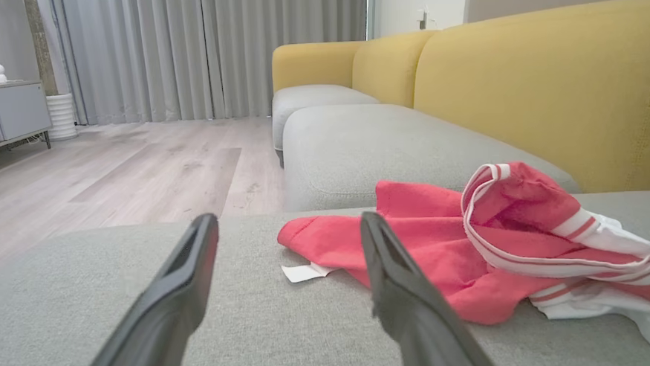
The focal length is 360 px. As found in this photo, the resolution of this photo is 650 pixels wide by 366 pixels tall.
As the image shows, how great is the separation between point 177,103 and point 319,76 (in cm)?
156.2

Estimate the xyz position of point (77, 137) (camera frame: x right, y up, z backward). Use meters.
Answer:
(-2.047, 0.378, -2.811)

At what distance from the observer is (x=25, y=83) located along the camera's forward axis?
2213mm

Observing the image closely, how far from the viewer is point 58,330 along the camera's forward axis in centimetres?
26.7

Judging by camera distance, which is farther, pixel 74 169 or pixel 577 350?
pixel 74 169

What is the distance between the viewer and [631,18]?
2.380 feet

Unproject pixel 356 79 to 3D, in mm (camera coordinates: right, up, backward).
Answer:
(228, 753, -2706)

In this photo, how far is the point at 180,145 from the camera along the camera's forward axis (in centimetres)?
250.9

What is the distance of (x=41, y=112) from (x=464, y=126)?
270.8cm

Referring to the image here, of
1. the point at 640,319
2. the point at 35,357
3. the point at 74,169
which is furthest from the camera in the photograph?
the point at 74,169

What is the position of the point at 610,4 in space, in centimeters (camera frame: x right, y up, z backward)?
(59.8, 37.6, -80.9)

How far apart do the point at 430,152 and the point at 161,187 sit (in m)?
1.347

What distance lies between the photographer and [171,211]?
1.418m

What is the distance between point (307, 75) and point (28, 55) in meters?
2.298

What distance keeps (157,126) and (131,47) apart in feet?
2.600

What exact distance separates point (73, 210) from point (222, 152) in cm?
100.4

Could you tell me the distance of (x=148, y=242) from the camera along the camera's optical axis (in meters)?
0.409

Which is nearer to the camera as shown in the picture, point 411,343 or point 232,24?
point 411,343

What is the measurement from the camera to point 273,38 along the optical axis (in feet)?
11.465

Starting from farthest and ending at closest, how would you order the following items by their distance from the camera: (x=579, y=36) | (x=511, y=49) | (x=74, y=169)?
(x=74, y=169) > (x=511, y=49) > (x=579, y=36)

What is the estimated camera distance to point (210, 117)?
3.606 metres

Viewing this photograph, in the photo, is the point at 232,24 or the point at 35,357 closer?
the point at 35,357

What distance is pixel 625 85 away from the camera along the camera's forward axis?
28.32 inches
